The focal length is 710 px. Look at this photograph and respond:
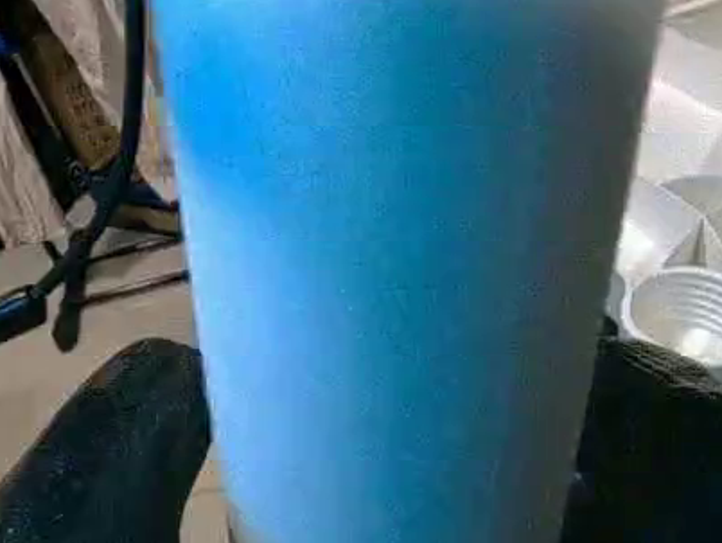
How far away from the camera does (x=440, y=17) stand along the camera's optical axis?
46 mm

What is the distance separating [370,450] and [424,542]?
0.50 inches

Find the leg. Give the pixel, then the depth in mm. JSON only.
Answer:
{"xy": [390, 317], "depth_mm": 56}

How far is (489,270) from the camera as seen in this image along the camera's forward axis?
2.17 inches

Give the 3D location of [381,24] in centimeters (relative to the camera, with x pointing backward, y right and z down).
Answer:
(-4.6, 0.1, -1.6)

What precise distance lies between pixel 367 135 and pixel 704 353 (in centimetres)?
25.2

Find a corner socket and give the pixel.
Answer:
(686, 326)

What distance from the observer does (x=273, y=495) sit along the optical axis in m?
0.067

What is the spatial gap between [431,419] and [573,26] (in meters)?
0.032

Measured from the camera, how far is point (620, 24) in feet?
0.166

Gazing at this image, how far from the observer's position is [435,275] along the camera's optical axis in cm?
5.4

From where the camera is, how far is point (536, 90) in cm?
5.0

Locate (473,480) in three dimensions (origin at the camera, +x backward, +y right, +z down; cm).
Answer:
(-6.5, 1.0, 1.9)

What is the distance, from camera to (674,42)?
0.482 m

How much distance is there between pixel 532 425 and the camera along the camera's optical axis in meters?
0.065
